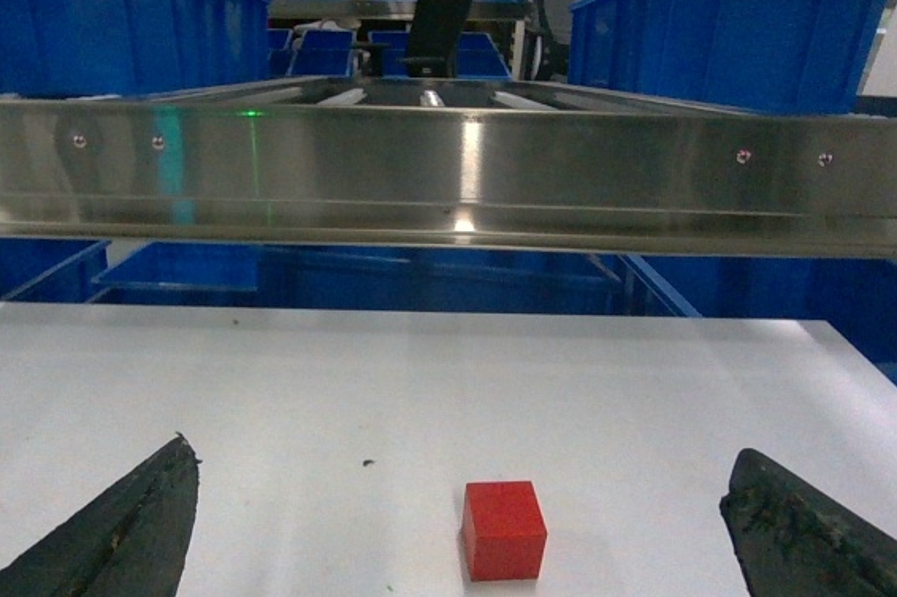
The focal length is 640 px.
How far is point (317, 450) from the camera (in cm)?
40.1
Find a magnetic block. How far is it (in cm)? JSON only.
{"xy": [503, 529], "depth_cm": 30.7}
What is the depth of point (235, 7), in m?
1.033
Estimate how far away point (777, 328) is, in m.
0.557
